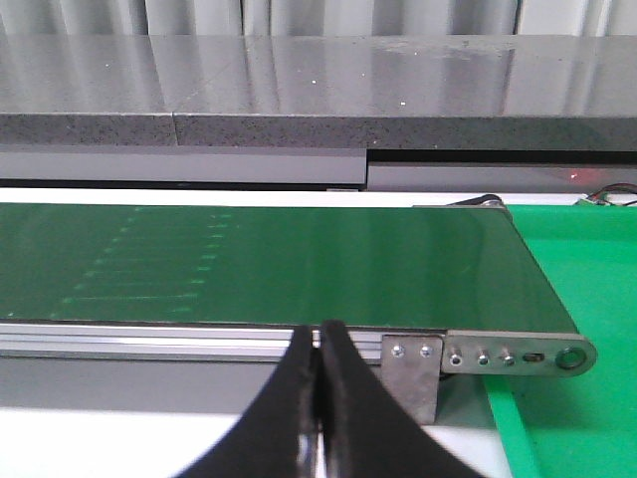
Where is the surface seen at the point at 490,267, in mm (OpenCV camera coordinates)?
(116, 26, 327)

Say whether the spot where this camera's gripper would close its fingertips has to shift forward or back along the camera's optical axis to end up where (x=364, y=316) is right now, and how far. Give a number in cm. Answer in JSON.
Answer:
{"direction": "forward", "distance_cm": 16.8}

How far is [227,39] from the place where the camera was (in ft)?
3.41

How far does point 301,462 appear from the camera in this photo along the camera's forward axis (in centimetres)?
6.4

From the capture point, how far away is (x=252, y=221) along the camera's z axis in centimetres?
38.8

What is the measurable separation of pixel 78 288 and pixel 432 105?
0.44 meters

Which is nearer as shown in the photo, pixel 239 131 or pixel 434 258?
pixel 434 258

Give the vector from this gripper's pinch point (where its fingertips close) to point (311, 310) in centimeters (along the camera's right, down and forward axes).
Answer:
(-0.6, 1.7, 17.4)

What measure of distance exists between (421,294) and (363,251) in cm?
6.0

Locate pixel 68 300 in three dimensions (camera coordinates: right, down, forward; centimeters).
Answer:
(-15.1, 4.4, 30.2)

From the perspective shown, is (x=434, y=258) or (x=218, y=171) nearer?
(x=434, y=258)

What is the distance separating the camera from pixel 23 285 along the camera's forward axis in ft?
1.04

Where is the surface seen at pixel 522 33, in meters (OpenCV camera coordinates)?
(0.455, -0.428, 1.090)

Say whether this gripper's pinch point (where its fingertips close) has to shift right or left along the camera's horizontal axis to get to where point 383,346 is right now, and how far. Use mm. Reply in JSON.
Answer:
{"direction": "right", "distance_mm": 35}

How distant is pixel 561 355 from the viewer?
26.8cm

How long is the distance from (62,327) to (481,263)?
26.3 centimetres

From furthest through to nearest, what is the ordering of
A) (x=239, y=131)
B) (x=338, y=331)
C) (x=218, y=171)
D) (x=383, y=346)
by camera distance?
(x=218, y=171)
(x=239, y=131)
(x=383, y=346)
(x=338, y=331)

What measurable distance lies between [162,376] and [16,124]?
40.2 cm

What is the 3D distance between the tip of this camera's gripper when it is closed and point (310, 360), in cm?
2.5

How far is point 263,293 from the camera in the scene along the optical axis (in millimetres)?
306

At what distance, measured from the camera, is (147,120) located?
56.4 centimetres

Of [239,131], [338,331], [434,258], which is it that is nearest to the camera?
[338,331]

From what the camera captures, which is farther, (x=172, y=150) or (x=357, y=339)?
(x=172, y=150)

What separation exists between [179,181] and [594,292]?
1.518ft

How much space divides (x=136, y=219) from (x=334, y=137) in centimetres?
25.7

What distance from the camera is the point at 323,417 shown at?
9.4 cm

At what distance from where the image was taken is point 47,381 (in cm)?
33.9
